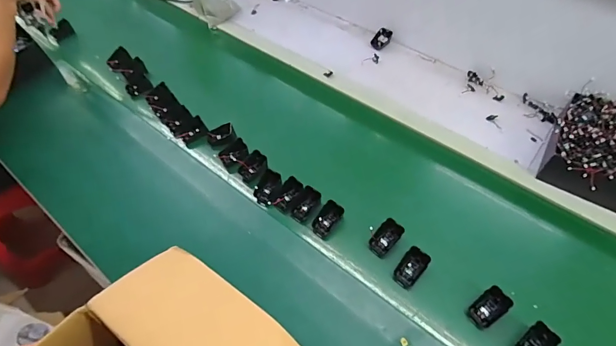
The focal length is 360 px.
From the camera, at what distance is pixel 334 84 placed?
3.315 feet

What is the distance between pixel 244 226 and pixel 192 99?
46.0 centimetres

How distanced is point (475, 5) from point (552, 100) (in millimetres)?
340

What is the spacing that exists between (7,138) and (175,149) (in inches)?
15.88

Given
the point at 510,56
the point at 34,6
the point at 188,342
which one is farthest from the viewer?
the point at 34,6

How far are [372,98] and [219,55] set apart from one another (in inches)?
20.98

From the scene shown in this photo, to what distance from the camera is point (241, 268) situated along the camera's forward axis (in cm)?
71.6

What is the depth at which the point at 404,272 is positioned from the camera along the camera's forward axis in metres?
0.684

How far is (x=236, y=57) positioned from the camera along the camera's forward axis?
1145 mm

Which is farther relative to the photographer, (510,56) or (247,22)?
(247,22)

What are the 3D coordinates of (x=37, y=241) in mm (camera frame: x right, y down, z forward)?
(-947, 240, 1303)

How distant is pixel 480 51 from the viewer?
101.4cm

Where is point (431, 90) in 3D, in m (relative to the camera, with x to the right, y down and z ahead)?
(0.353, -0.235, 1.019)

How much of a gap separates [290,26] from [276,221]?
2.407ft

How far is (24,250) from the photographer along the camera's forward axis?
129.1 centimetres

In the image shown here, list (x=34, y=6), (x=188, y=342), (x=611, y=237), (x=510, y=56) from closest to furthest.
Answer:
(x=188, y=342) → (x=611, y=237) → (x=510, y=56) → (x=34, y=6)

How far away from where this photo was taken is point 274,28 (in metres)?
1.209

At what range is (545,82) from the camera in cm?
87.3

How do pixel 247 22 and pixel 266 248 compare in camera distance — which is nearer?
pixel 266 248

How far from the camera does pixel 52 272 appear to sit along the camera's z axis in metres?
1.345

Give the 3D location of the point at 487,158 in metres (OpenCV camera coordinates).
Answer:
(0.418, -0.035, 0.827)

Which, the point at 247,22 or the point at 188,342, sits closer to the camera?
the point at 188,342

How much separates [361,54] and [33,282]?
1381mm
